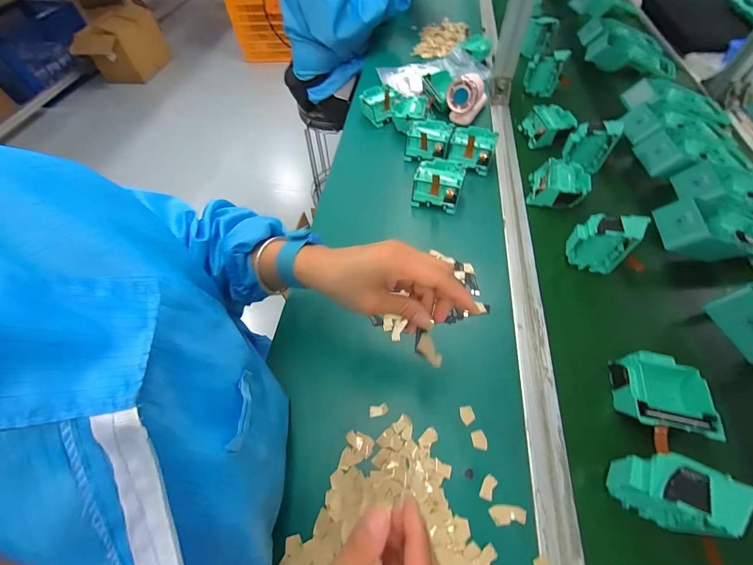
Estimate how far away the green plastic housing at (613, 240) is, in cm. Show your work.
Edge pixels: (566, 241), (642, 240)
True span ≈ 10.1 cm
Span in pixels = √((642 − 566)² + (241 − 240)²) = 76 px
Focal length ≈ 320 px
Depth = focal length × true span ÷ span in pixels = 320 × 10.1 ÷ 76 = 42.5 cm
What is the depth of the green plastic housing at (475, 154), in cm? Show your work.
Edge pixels: (478, 126), (465, 168)
True span ≈ 7.6 cm
Span in pixels = √((478 − 465)² + (168 − 126)²) = 44 px
Depth = focal length × true span ÷ span in pixels = 320 × 7.6 ÷ 44 = 55.3 cm
